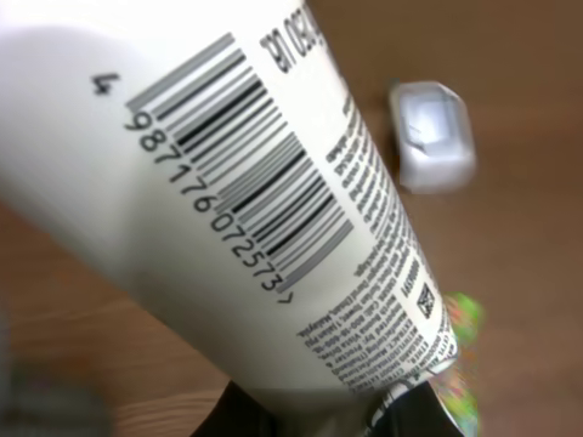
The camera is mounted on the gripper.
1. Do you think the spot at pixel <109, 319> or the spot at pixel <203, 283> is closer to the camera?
The spot at pixel <203, 283> is closer to the camera.
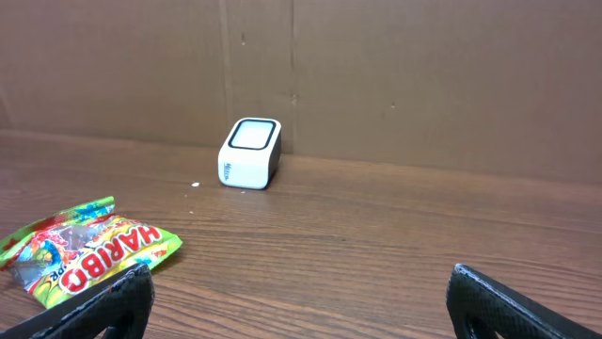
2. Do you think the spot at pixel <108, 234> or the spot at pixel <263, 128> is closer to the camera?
The spot at pixel <108, 234> is closer to the camera.
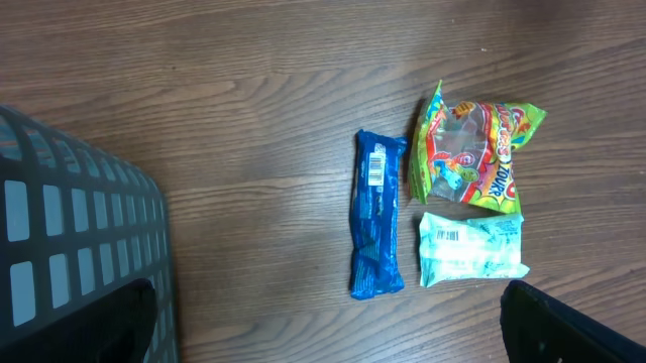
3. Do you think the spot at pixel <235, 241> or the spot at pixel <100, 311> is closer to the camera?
The spot at pixel <100, 311> is closer to the camera.
